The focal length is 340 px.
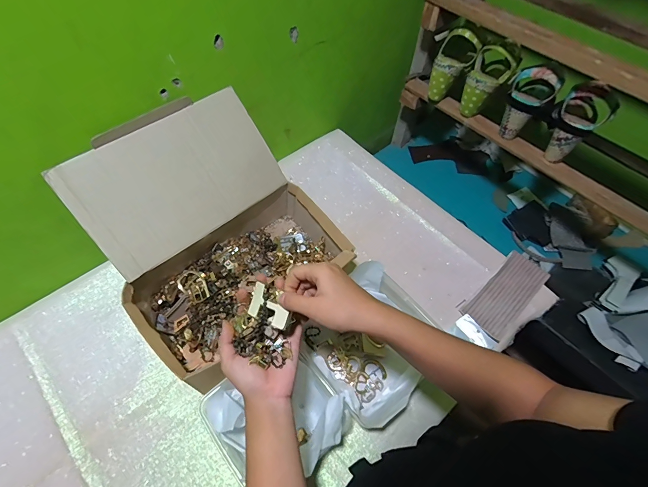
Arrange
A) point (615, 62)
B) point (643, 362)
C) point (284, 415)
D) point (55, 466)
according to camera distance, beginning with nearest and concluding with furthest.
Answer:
point (284, 415) < point (55, 466) < point (615, 62) < point (643, 362)

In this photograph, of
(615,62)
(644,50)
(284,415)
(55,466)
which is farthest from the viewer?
(644,50)

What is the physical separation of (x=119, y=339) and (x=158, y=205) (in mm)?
239

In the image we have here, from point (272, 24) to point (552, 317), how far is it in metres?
0.83

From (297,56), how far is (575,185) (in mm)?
603

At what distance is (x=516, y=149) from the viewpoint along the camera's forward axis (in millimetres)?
728

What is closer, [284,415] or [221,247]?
[284,415]

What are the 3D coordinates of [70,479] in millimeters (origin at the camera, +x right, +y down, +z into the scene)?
(-351, 326, 472)

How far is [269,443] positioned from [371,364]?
26.5 centimetres

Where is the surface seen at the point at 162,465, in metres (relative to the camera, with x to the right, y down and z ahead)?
(-0.231, 0.317, 0.488)

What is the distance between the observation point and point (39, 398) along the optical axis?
52.8 cm

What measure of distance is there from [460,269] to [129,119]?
63.9 cm

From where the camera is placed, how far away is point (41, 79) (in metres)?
0.44

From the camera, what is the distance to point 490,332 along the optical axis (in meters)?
0.61

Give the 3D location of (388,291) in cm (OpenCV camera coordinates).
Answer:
(12.1, 9.0, 63.8)

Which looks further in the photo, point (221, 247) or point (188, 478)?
point (221, 247)

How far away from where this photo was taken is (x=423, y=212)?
74.7 cm

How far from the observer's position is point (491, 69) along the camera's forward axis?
0.84 metres

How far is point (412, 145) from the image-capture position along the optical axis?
1.08 meters

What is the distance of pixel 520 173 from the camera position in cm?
104.5

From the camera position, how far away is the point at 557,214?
2.963ft

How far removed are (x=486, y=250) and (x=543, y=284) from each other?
4.71 inches

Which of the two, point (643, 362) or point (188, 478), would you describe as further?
point (643, 362)
